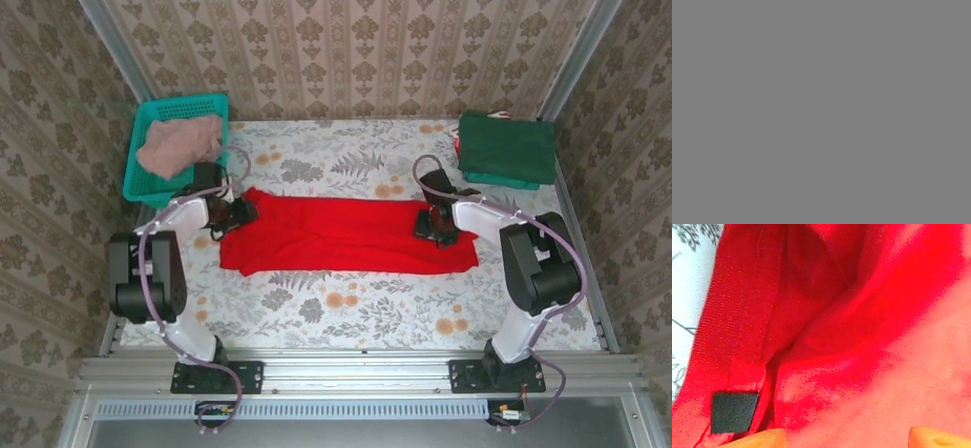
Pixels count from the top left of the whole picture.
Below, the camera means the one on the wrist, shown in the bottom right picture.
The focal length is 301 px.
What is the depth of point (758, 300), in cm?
11.9
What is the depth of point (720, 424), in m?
0.115
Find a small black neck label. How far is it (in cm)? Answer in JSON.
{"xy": [734, 412], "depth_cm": 11.6}
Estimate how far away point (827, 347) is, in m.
0.121
